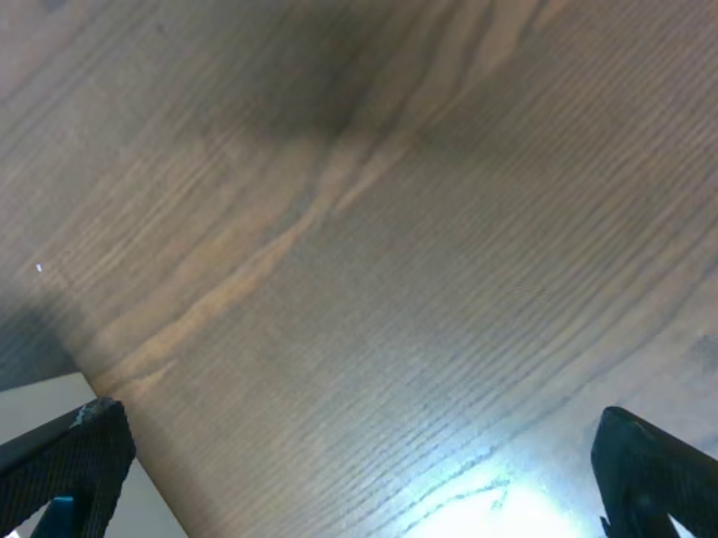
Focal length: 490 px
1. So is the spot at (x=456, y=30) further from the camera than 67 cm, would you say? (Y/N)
N
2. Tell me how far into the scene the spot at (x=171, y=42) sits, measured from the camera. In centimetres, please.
approximately 31.9 cm
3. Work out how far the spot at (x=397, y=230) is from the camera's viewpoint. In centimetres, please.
approximately 28.6 cm
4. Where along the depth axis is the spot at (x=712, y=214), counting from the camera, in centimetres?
approximately 25.3 cm
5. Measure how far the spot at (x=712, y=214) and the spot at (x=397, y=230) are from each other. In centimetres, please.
approximately 16.6 cm
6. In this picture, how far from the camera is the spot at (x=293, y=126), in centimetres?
approximately 30.0 cm
